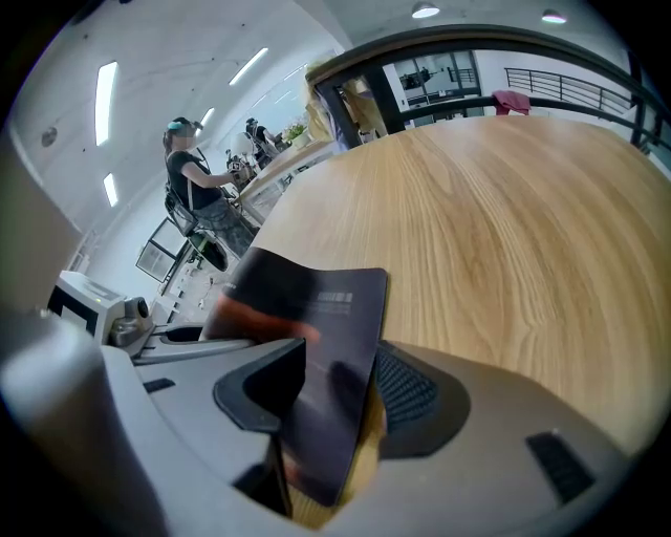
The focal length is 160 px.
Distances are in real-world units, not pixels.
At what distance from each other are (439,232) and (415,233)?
0.023 m

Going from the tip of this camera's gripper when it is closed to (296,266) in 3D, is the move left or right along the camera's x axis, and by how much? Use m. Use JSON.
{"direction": "left", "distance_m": 0.042}

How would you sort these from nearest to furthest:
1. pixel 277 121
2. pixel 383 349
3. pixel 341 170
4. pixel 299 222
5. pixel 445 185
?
pixel 383 349 → pixel 445 185 → pixel 299 222 → pixel 341 170 → pixel 277 121

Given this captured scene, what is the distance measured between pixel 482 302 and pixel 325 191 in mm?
293

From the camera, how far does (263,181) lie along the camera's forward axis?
0.950 metres

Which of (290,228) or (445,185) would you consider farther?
(290,228)

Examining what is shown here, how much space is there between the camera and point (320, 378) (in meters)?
0.106

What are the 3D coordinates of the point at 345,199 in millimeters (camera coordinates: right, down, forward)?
(6, -100, 238)

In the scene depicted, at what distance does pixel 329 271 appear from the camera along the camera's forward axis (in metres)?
0.165

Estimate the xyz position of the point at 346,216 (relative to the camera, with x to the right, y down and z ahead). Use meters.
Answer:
(0.006, -0.063, 0.210)

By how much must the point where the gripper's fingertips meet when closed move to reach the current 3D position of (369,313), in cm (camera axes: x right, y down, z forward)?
(2.9, -1.3, 1.4)

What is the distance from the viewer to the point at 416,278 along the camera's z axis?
0.395 ft

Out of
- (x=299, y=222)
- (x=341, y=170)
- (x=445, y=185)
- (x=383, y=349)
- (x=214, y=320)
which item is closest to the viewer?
(x=383, y=349)

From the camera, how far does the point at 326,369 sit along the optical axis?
0.108 meters

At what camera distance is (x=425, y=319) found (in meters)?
0.101

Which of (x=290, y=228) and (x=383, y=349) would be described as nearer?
(x=383, y=349)

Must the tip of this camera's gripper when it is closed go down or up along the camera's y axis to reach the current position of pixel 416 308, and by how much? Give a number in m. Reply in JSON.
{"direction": "up", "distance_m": 0.019}

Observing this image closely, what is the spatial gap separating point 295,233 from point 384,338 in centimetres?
20.8

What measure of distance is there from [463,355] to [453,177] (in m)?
0.198

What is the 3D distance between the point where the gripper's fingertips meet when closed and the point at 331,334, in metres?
0.018

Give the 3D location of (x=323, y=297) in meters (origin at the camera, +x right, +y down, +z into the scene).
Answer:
(-0.018, 0.033, 0.149)

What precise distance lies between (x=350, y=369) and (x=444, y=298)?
86mm

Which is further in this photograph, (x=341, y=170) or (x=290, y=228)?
(x=341, y=170)

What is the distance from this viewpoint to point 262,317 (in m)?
0.135

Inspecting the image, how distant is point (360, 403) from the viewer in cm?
8.5

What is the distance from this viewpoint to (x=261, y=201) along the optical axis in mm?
3616

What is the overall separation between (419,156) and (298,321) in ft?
0.993
